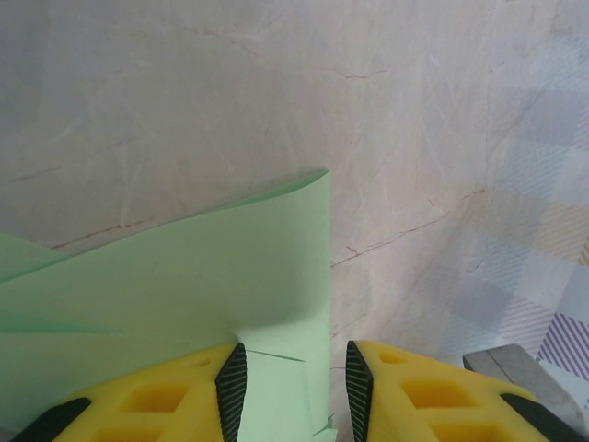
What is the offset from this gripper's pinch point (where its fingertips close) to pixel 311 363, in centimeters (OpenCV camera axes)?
(0.6, 1.1, 2.5)

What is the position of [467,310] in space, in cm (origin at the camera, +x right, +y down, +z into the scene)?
(11.1, 5.5, 22.3)

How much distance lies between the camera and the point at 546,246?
33.1cm

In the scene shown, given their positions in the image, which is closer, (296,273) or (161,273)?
(161,273)

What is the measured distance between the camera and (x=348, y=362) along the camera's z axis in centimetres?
9.0

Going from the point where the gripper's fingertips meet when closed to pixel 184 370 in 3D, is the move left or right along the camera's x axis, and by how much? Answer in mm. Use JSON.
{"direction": "left", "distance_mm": 22}

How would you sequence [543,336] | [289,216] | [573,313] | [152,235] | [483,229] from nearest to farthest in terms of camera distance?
[152,235], [289,216], [483,229], [543,336], [573,313]

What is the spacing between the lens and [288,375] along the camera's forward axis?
111mm

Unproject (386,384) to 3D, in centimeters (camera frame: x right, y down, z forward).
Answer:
(1.8, 3.0, 6.7)

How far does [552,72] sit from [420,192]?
0.419ft

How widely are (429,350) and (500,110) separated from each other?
12.7cm

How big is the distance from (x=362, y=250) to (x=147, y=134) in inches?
3.08

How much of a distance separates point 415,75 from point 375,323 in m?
0.090

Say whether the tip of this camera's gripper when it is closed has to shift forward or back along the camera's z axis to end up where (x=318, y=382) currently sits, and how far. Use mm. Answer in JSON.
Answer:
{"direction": "forward", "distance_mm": 33}

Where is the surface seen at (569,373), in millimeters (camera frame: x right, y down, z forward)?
(456, 246, 582)

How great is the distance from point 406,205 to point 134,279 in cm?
9.4

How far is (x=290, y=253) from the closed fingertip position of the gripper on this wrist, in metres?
0.027

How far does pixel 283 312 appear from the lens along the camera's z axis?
0.330 feet

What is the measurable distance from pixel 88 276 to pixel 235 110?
0.040 metres

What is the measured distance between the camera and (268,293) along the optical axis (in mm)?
94

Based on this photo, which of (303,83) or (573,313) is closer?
(303,83)

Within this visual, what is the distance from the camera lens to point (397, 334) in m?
0.160

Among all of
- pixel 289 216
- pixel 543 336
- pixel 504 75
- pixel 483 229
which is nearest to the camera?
pixel 289 216

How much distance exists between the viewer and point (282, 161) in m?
0.083

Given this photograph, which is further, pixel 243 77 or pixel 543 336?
pixel 543 336

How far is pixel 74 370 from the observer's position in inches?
2.55

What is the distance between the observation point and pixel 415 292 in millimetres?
159
